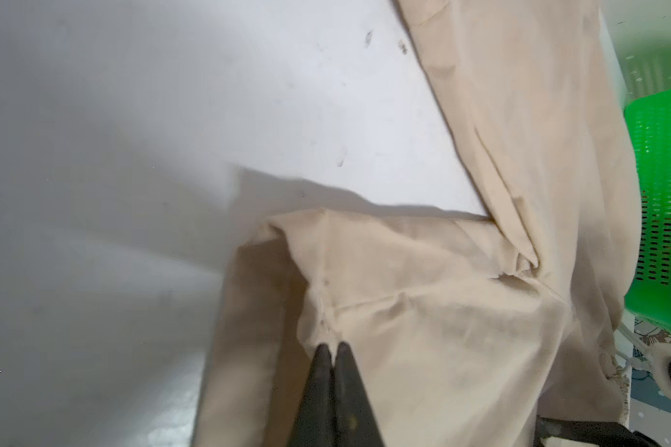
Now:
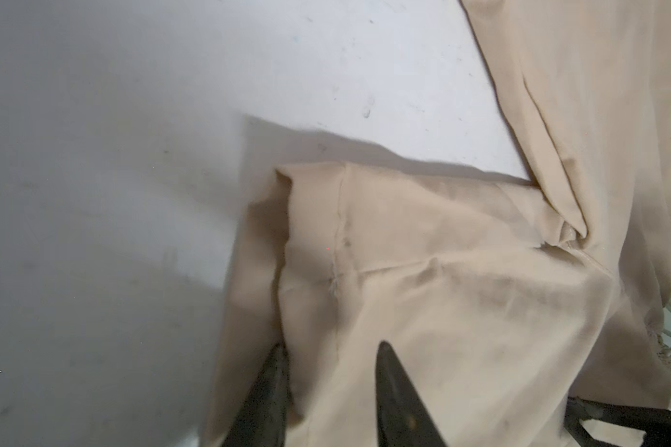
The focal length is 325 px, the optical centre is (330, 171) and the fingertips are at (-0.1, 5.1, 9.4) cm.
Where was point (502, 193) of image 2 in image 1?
[460, 230]
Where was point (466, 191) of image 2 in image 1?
[427, 231]
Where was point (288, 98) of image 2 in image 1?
[273, 152]
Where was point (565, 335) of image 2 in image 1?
[522, 359]
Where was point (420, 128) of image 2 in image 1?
[387, 173]
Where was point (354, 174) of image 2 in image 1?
[331, 220]
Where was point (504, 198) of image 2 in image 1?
[463, 234]
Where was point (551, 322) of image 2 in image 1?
[507, 347]
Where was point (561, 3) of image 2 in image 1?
[506, 64]
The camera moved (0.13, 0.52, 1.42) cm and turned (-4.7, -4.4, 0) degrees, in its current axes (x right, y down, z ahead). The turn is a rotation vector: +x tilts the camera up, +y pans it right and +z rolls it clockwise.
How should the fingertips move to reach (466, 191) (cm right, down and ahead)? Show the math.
Match in image 1: (427, 231)
Lens distortion: small, but non-square pixels can throw off triangulation
Depth by eye ≈ 13.5 cm
Right of the camera = (x − centre x) × depth ÷ focal length = (466 − 330) × 13.5 ÷ 325 = 5.6 cm
Down from the camera = (y − centre y) × depth ÷ focal length = (191 − 171) × 13.5 ÷ 325 = 0.8 cm
Offset = (right, down, depth) − fingertips = (5.6, 0.8, 13.5) − (-0.1, 5.1, 9.4) = (5.7, -4.3, 4.1) cm
Would closing now pinch that exact spot? no
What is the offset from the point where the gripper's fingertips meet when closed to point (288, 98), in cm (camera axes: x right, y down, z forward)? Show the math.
Match in image 1: (273, 152)
Lens distortion: small, but non-square pixels can throw off triangulation
Depth by eye ≈ 9.3 cm
Right of the camera = (x − centre x) × depth ÷ focal length = (288 − 330) × 9.3 ÷ 325 = -1.2 cm
Down from the camera = (y − centre y) × depth ÷ focal length = (98 − 171) × 9.3 ÷ 325 = -2.1 cm
Offset = (right, down, depth) − fingertips = (-1.2, -2.1, 9.3) − (-0.1, 5.1, 9.4) = (-1.1, -7.2, -0.1) cm
Would closing now pinch that exact spot? no
